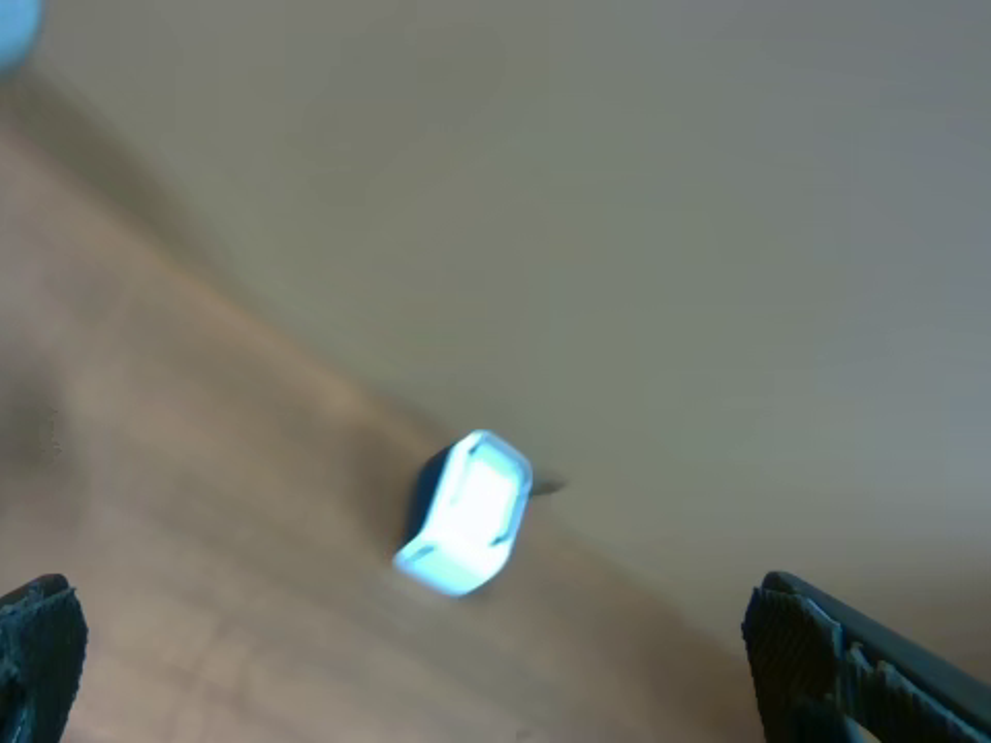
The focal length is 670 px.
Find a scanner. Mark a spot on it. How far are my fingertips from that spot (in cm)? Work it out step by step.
Where the fingertips would meet: pixel (410, 610), depth ≈ 9.5 cm
Scanner: pixel (465, 512), depth ≈ 60.7 cm
Forward = object depth − fingertip depth = 60.7 − 9.5 = 51.2 cm
Right of the fingertips ≈ 4.4 cm
Down from the fingertips ≈ 9.2 cm
Distance = √(forward² + right² + down²) = √(51.2² + 4.4² + 9.2²) = 52.2 cm
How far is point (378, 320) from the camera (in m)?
0.644
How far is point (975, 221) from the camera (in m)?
0.471
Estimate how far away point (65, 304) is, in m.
0.536
